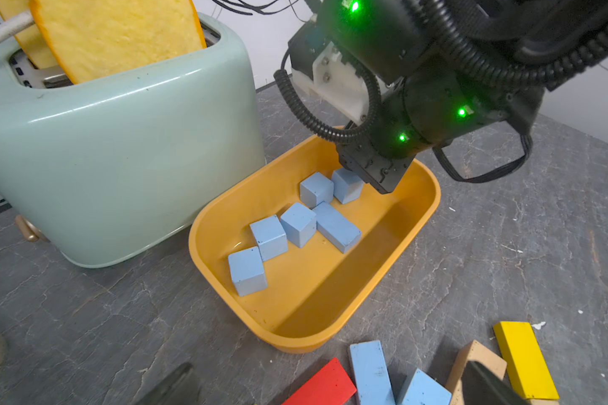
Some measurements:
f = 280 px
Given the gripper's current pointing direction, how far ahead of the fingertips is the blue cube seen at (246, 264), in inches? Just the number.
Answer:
6.1
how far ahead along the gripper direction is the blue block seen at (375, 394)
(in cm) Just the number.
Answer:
7.7
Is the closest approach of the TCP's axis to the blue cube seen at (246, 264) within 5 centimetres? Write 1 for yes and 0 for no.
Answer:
0
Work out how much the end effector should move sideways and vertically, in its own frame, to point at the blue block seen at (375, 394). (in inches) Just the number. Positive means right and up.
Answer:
1.5, -5.5
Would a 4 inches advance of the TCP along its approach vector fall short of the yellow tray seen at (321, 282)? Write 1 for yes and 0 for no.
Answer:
1
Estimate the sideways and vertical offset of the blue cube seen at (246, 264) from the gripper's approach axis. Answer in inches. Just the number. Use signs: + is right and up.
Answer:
-3.1, -3.1
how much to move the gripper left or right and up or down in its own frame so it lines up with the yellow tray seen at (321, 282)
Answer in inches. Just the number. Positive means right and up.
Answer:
-0.3, -4.4
